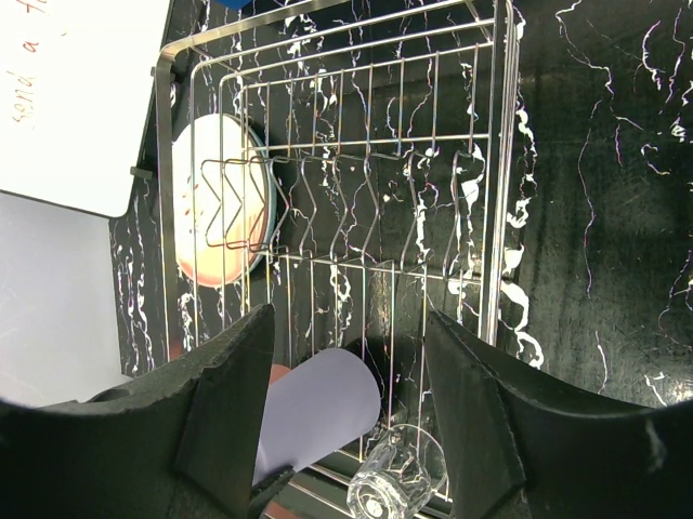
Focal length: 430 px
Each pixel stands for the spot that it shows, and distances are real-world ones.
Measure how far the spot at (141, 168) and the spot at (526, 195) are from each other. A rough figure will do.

0.55 m

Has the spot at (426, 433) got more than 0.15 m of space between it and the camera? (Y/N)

Y

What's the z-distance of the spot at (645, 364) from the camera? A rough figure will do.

0.27 m

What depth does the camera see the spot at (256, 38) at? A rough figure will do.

0.48 m

